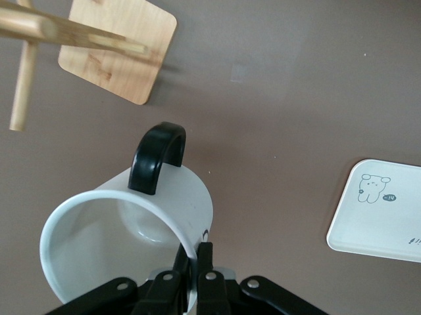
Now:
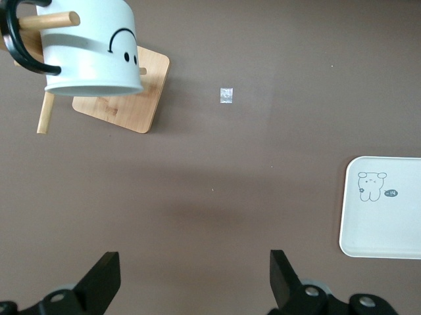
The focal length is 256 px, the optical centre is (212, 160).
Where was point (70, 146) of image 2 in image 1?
[56, 108]
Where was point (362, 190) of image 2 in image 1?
[361, 191]
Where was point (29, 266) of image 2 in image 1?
[16, 222]
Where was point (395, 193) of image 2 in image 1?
[393, 198]
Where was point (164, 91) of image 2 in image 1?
[166, 58]
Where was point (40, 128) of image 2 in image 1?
[15, 124]
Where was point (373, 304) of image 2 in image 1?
on the gripper
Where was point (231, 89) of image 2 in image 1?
[244, 66]
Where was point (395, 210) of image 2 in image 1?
[388, 214]
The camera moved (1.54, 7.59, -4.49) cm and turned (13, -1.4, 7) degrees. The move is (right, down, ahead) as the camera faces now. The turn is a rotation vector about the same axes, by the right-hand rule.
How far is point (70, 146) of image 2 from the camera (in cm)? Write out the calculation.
Match in image 1: (56, 108)
Lens distortion: small
Corrected for the turn = (56, 108) rotated by (-13, 1.4, -7) degrees = (65, 185)
Parallax in y = 185 − 146 = 39 px
Pixels from centre = 185 − 160 = 25 px
Depth = (focal length × move down − pixels from centre × move ahead) ÷ parallax = (256 × 7.59 − 25 × (-4.49)) ÷ 39 = (1943.04 − (-112.25)) ÷ 39 = 2055.29 ÷ 39 = 52.7 cm
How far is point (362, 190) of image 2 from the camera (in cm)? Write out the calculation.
Match in image 1: (361, 191)
Lens distortion: small
Corrected for the turn = (361, 191) rotated by (-13, 1.4, -7) degrees = (383, 233)
Parallax in y = 233 − 190 = 43 px
Pixels from centre = 233 − 160 = 73 px
Depth = (focal length × move down − pixels from centre × move ahead) ÷ parallax = (256 × 7.59 − 73 × (-4.49)) ÷ 43 = (1943.04 − (-327.77)) ÷ 43 = 2270.81 ÷ 43 = 52.8 cm
